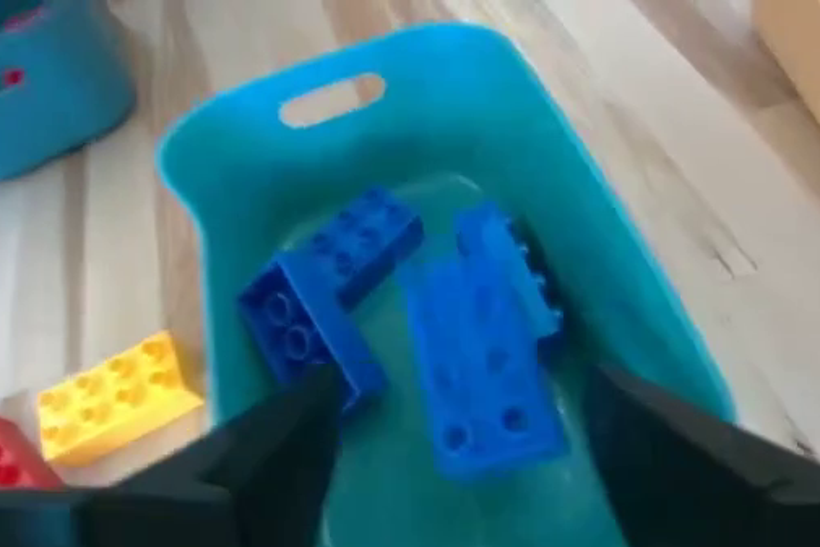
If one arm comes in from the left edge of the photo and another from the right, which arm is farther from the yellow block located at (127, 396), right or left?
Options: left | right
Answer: right
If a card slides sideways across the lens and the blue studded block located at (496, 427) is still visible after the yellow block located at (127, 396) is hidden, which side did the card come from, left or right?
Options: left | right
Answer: left
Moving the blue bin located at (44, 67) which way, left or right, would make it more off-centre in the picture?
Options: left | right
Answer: left
